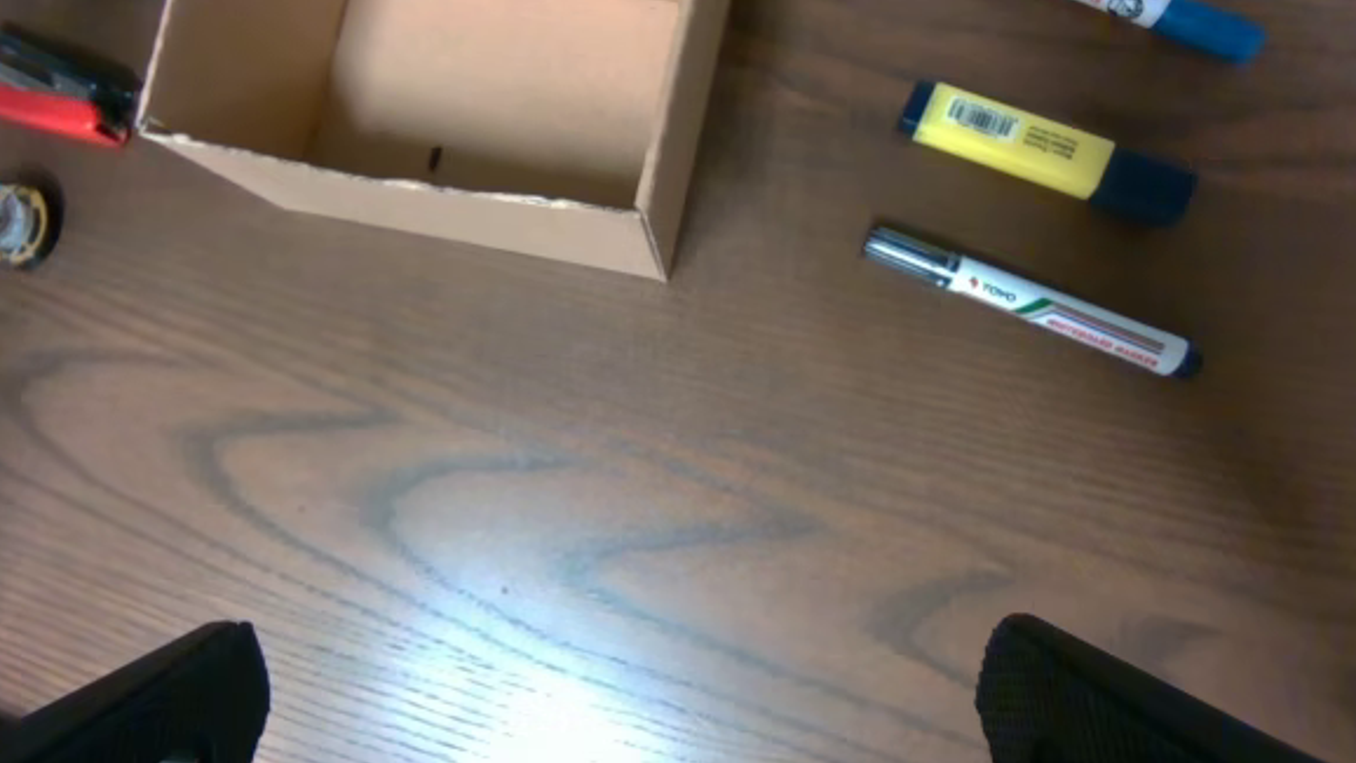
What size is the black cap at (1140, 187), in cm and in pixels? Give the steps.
Real span ≈ 3.3 cm
Edge pixels: (1103, 175), (1187, 203)
Apparent span = sqrt((1187 - 1103)^2 + (203 - 175)^2) = 89 px
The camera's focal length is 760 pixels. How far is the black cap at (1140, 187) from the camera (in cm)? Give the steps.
Distance = focal length * real span / apparent span = 760 * 3.3 / 89 = 28.2 cm
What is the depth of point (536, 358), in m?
0.348
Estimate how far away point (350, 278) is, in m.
0.363
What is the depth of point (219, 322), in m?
0.370
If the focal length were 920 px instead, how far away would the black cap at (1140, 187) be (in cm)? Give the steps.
Distance = focal length * real span / apparent span = 920 * 3.3 / 89 = 34.1 cm
